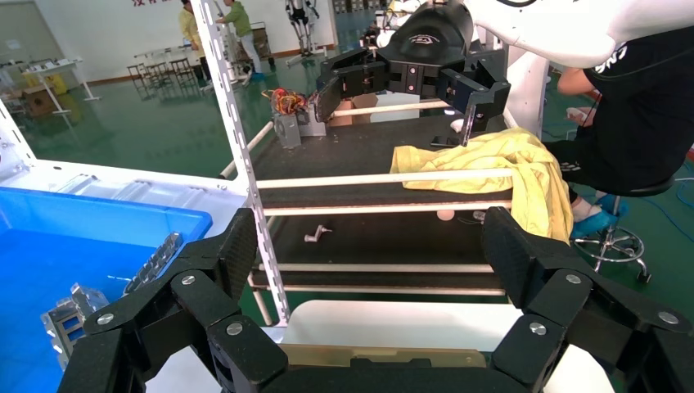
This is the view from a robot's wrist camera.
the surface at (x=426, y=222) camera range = 69 inches
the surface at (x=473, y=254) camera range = 61 inches
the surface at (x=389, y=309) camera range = 32 inches
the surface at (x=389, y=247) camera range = 62 inches
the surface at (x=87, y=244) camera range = 22 inches
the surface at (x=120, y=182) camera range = 29 inches
